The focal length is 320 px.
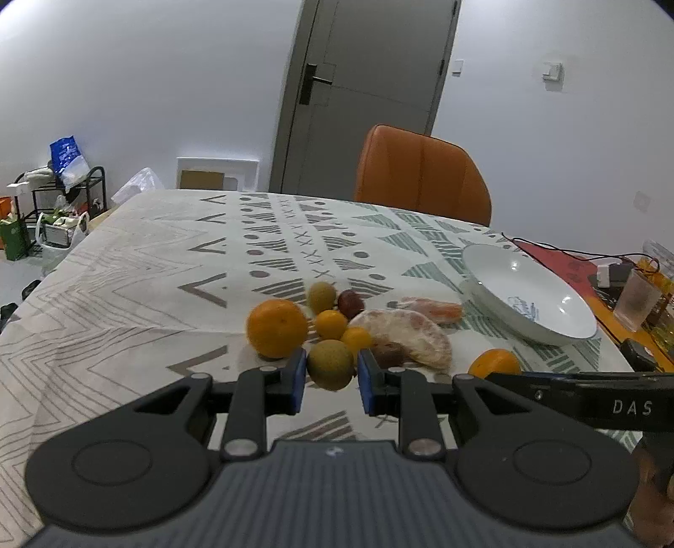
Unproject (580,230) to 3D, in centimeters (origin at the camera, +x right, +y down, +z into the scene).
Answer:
(82.7, -17.1, 80.2)

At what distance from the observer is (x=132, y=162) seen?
138.1cm

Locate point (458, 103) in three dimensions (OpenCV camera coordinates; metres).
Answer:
(0.677, -0.963, 1.410)

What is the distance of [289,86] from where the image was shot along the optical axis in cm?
139.1

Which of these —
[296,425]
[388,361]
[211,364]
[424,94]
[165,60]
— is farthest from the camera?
[424,94]

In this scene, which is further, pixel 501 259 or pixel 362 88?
pixel 362 88

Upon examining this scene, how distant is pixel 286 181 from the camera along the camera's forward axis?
167.1 centimetres

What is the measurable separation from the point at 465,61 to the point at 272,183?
130.0cm

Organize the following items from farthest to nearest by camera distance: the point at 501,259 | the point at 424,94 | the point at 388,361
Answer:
the point at 424,94
the point at 501,259
the point at 388,361

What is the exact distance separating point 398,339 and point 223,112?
5.248ft

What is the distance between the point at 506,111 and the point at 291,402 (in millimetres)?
1485

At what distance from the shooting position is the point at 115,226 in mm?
324

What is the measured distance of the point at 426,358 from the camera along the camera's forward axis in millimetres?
231

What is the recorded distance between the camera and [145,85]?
3.886 feet

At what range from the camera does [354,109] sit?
152.9 cm

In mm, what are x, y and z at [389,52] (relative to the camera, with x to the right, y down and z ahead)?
(309, -1259, 1375)

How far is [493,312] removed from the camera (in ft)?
1.048

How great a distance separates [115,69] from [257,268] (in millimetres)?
1748

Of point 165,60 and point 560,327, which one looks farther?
point 165,60

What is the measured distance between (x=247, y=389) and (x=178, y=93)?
1739 mm

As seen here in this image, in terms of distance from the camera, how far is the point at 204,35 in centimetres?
112.7

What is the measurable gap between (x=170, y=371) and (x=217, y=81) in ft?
5.354

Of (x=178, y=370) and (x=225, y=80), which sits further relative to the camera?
(x=225, y=80)
